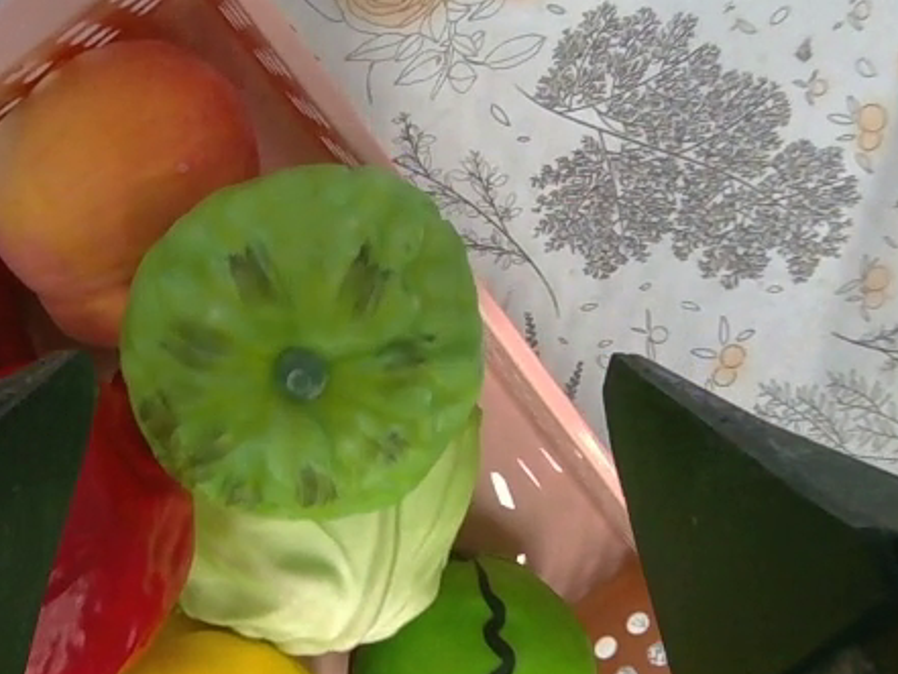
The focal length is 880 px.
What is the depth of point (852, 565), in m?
0.076
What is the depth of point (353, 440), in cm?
15.8
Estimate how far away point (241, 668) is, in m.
0.227
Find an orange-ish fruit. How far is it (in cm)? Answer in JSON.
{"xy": [113, 172], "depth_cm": 19.2}
